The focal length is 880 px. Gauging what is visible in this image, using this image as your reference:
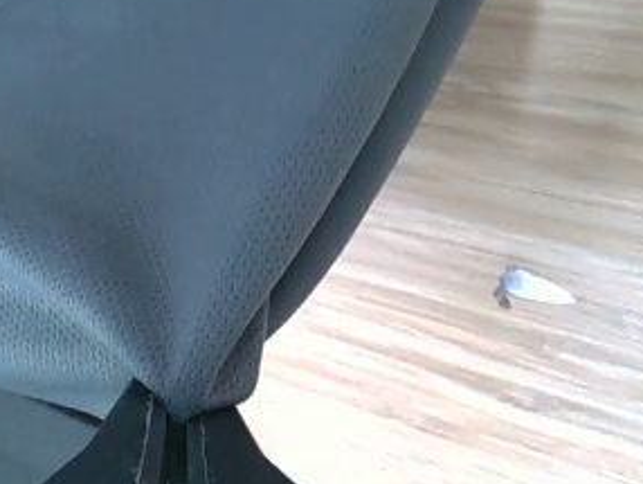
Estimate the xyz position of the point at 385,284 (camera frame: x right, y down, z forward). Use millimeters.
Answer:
(16, 12, 237)

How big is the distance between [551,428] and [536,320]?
1.15 inches

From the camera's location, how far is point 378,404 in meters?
0.251

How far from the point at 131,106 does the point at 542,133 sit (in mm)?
93

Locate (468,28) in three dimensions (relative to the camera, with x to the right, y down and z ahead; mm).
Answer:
(31, -46, 200)

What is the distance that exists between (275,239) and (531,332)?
93 mm

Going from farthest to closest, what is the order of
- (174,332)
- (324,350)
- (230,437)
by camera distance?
(324,350)
(174,332)
(230,437)

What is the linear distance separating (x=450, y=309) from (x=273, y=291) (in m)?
0.091

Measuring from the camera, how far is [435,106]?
215 millimetres

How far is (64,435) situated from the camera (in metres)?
0.322

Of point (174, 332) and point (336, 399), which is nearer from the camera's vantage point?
point (174, 332)

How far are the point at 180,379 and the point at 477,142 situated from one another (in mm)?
110

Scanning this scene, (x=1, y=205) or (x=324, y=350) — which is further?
(x=324, y=350)

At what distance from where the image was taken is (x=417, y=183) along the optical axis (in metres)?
0.224

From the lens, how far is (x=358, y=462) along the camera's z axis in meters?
0.262

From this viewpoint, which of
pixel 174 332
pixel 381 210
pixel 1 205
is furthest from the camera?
pixel 381 210

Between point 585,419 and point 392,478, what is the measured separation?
0.199ft

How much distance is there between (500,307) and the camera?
22.4 centimetres

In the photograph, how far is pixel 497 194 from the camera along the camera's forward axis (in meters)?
0.215

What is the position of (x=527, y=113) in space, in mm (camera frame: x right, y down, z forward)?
(45, -28, 206)

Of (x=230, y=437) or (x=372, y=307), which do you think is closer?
(x=230, y=437)

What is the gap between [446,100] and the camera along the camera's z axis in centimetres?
21.3

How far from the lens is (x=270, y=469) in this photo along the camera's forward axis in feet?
0.324
